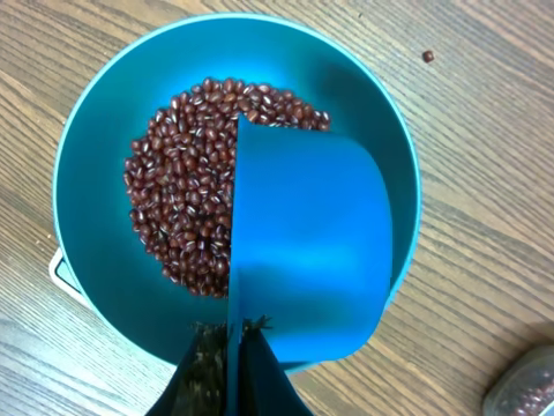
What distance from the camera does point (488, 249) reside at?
10.95 inches

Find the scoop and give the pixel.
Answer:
[312,242]

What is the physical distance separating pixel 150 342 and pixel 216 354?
0.126 m

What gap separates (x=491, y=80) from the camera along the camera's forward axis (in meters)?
0.261

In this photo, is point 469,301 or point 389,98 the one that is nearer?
point 389,98

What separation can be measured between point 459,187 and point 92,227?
23.8cm

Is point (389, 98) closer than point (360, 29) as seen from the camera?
Yes

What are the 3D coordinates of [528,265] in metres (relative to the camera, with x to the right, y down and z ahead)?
(0.175, 0.040, 0.280)

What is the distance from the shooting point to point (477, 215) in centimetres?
27.4

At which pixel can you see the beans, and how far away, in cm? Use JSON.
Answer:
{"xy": [180, 198], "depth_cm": 20.4}

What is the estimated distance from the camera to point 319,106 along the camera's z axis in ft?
0.683

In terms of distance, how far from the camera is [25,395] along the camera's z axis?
11.39 inches

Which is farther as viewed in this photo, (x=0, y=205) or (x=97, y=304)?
(x=0, y=205)

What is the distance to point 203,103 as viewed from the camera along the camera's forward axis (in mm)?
206

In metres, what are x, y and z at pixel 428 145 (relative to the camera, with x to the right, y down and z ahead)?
(0.103, -0.043, 0.266)

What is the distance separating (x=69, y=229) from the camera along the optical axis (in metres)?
0.171

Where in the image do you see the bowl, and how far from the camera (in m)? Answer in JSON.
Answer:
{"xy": [92, 150], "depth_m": 0.179}

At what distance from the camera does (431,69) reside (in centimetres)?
25.9

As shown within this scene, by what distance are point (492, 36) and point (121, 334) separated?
288 millimetres

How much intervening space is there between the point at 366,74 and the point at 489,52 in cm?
15.2
